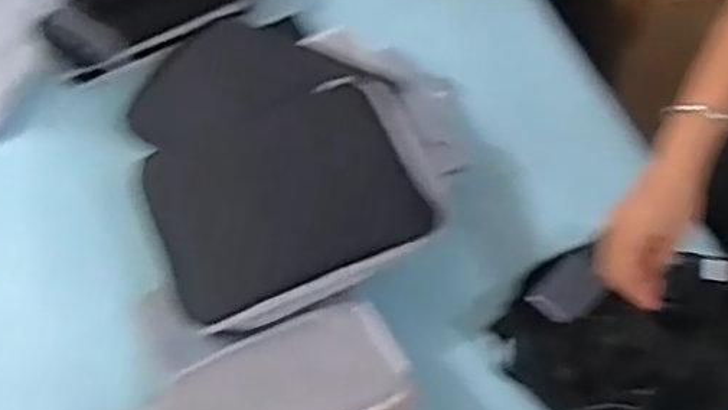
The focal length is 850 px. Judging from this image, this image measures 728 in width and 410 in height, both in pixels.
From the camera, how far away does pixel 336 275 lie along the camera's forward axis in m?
0.89

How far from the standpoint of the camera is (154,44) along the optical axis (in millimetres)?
1158

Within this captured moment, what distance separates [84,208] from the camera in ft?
3.66

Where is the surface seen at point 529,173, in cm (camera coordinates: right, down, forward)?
(22.0, -4.1, 113.5)

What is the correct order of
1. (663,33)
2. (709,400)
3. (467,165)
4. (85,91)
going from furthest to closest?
(663,33), (85,91), (467,165), (709,400)

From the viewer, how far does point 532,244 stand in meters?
1.02

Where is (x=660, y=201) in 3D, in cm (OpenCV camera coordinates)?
(26.6, -0.3, 76.3)

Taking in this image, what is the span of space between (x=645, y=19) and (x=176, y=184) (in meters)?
1.06

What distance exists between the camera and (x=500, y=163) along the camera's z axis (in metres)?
1.05

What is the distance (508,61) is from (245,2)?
0.39m

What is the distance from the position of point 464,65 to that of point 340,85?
31.3cm

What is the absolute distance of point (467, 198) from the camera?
1.02 m

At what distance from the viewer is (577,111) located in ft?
3.88

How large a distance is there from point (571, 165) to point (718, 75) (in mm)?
375

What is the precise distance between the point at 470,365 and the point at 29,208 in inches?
23.82

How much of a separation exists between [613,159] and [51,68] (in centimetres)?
75.5

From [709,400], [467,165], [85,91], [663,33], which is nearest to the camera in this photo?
[709,400]

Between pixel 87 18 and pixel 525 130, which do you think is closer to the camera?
pixel 87 18

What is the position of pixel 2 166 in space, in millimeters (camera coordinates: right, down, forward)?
(-480, -50, 1136)

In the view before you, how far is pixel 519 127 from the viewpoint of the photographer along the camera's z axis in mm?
1180

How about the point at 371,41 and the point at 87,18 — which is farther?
the point at 371,41

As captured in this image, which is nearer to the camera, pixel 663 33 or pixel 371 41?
pixel 371 41

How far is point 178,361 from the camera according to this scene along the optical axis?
0.86 metres
